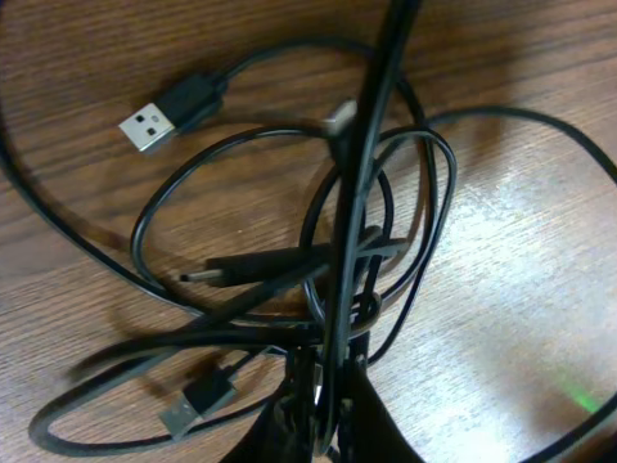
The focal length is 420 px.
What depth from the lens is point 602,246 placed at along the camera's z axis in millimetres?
240

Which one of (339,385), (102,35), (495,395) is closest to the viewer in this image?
(339,385)

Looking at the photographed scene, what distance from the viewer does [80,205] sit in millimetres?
139

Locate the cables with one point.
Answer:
(355,193)

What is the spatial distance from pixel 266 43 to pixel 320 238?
0.076 metres

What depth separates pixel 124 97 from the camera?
0.435 feet

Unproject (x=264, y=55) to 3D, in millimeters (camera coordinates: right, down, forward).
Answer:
(-15, -59, 142)

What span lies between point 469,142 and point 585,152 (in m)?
0.079

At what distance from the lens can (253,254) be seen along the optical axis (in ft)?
0.539

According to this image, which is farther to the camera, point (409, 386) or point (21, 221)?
point (409, 386)

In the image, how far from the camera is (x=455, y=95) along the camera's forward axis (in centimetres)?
17.2

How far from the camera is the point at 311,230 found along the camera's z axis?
167mm

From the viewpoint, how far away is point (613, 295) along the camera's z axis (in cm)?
26.1

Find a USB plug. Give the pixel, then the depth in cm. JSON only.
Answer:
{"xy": [151, 125], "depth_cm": 13.1}

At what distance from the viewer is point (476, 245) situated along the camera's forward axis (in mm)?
204

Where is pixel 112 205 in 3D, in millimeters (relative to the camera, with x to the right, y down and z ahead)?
(-64, -9, 142)

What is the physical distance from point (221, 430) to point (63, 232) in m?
0.108

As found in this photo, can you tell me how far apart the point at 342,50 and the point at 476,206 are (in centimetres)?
9.8

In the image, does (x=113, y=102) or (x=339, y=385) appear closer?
(x=339, y=385)
